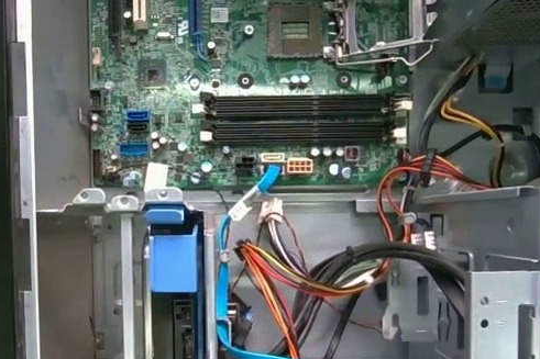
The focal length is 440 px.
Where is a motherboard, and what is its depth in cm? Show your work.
Pixel: (218, 85)
Edge pixels: (91, 77), (409, 77)
Size in the image = 409 - 91 = 318 px
Physical size: about 24.7 cm
Depth = focal length * physical size / size in the image = 440 * 24.7 / 318 = 34.2 cm
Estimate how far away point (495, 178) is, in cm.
31.3
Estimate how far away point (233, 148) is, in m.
0.338
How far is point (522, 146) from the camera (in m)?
0.337
